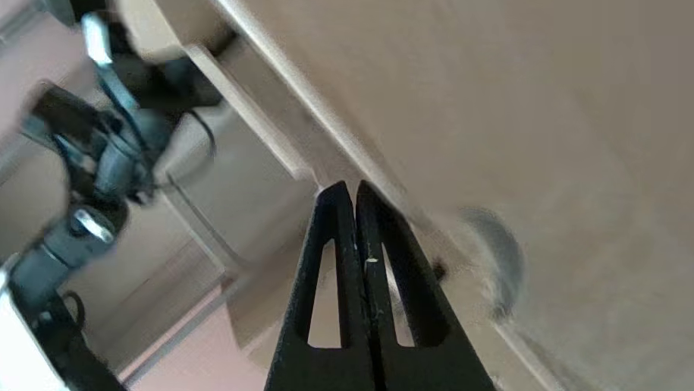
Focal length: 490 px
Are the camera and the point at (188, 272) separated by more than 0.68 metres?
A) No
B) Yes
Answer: B) Yes
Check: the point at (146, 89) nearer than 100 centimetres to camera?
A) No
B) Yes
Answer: B) Yes
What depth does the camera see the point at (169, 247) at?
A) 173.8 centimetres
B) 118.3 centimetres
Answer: B) 118.3 centimetres
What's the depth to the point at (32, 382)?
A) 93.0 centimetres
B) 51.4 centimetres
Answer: B) 51.4 centimetres
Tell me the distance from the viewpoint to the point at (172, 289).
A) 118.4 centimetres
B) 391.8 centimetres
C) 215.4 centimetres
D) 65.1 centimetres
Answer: A) 118.4 centimetres
